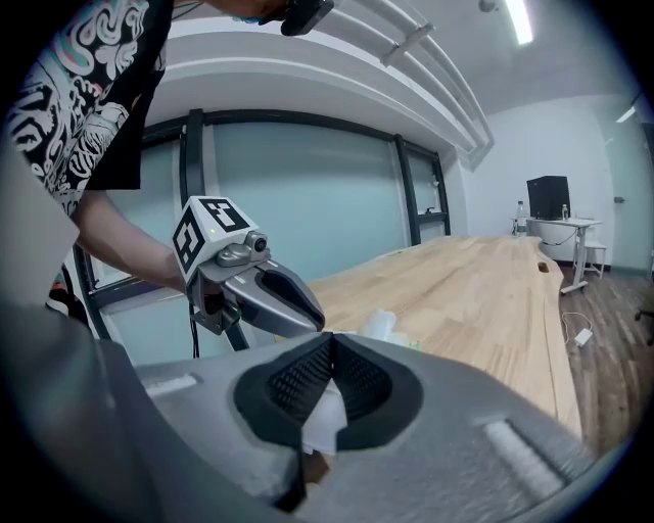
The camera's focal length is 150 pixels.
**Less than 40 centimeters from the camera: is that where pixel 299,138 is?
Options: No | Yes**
No

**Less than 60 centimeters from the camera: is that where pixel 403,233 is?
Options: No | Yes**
No

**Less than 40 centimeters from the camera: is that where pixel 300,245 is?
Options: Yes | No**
No

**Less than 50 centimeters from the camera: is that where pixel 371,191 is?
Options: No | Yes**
No

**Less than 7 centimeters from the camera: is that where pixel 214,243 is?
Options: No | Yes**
No

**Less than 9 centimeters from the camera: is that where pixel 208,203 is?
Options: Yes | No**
No

